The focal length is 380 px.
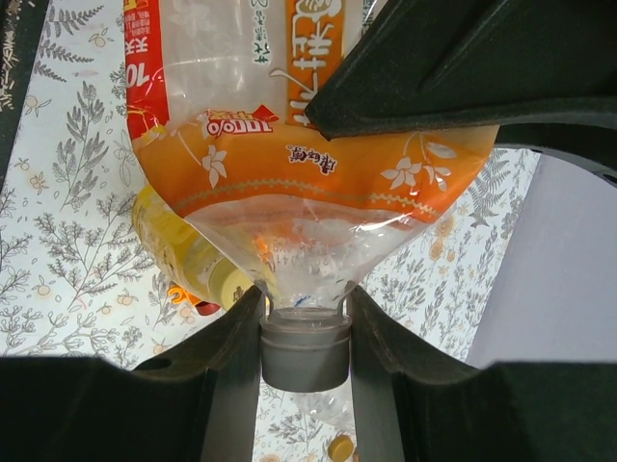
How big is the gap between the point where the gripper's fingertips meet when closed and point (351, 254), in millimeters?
43

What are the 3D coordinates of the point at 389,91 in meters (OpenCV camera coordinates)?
(0.023, -0.041, 0.107)

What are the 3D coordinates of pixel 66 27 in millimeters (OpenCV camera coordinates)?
(-193, -166, 298)

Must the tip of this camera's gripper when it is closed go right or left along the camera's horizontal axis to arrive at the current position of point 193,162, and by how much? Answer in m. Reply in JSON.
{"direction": "left", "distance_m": 0.033}

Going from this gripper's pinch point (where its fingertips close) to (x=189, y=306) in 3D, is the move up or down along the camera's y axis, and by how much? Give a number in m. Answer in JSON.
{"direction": "down", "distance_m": 0.057}

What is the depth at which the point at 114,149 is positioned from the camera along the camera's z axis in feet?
1.10

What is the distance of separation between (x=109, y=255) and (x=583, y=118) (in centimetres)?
36.7

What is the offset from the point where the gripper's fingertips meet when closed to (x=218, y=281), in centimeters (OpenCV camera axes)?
(-4.3, 0.4, 3.6)

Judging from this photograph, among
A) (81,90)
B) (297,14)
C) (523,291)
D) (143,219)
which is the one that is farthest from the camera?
(523,291)

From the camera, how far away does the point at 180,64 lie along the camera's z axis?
109 millimetres

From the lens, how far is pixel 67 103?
310mm

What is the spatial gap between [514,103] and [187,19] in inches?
3.60

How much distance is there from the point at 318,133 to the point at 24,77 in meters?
0.31

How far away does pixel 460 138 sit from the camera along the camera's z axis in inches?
4.34

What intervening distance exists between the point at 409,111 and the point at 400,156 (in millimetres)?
13

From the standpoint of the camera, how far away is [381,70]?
0.11 meters

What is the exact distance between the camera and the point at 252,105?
0.364ft

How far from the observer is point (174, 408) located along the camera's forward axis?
4.1cm

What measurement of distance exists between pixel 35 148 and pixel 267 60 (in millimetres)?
292

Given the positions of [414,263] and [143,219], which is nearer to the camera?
[143,219]

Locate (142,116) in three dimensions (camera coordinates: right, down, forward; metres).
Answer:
(-0.050, -0.036, 0.113)

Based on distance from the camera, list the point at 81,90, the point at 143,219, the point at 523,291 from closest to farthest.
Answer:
the point at 143,219 < the point at 81,90 < the point at 523,291

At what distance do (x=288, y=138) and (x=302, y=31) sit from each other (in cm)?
3.0

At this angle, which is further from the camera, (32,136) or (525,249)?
(525,249)

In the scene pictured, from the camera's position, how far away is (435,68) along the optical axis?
4.03 inches

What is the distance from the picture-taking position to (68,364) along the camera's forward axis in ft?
0.11

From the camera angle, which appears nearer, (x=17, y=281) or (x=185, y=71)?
(x=185, y=71)
